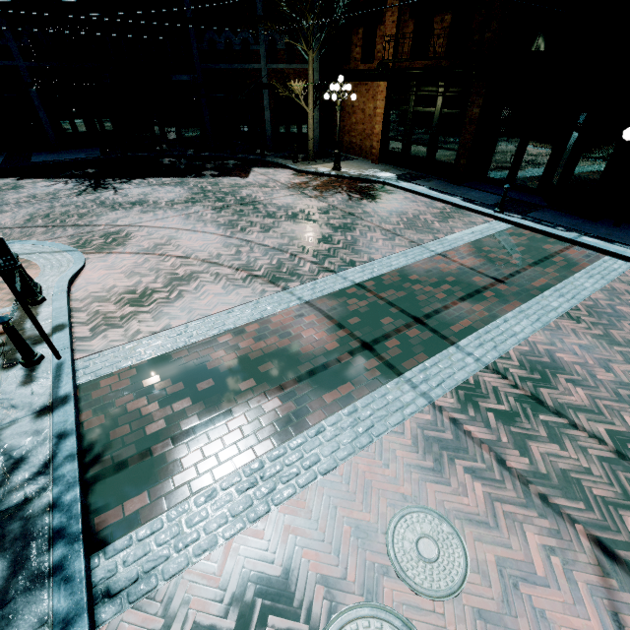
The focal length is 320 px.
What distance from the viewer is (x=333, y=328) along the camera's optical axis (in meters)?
5.80

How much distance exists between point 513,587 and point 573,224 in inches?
417

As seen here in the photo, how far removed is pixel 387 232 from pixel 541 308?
4.56m

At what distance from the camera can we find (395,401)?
14.7 ft

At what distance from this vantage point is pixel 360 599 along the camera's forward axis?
2.77 meters

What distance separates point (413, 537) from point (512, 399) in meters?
2.53

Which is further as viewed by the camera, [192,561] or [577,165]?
[577,165]

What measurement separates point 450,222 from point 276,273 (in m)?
6.23

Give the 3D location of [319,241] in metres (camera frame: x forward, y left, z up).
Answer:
(8.90, -0.13, 2.07)

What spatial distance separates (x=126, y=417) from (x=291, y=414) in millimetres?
2224

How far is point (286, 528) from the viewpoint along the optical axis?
321cm

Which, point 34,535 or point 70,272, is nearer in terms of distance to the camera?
point 34,535

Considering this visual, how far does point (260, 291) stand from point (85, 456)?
402cm

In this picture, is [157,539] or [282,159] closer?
[157,539]

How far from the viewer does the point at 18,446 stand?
3.76m

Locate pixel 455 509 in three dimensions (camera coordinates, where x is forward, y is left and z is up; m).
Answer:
(3.37, -1.50, -2.08)

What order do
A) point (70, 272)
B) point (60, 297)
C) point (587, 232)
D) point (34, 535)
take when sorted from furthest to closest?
point (587, 232)
point (70, 272)
point (60, 297)
point (34, 535)

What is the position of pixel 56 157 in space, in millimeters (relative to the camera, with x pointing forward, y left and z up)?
(17453, 14317, 8699)

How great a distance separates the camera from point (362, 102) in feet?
53.4

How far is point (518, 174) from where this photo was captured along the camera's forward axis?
1234cm

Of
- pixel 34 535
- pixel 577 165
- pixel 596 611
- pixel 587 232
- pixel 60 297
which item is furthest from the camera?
pixel 577 165

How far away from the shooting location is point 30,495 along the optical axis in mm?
3318

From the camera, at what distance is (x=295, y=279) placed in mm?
7211
